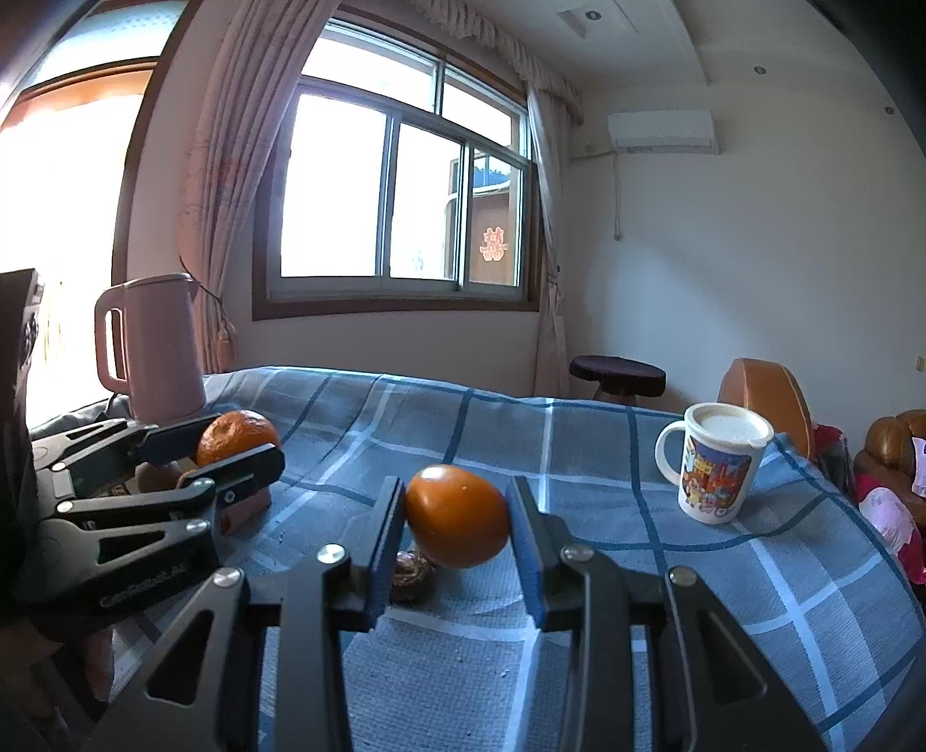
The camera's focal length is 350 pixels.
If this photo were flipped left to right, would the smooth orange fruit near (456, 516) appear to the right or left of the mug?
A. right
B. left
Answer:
A. right
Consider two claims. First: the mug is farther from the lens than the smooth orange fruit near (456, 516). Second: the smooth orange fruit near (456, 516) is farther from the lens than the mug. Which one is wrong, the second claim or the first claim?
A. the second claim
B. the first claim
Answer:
A. the second claim
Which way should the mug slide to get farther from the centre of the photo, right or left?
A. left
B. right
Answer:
B. right
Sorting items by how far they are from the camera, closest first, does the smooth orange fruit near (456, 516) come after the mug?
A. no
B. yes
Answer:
A. no
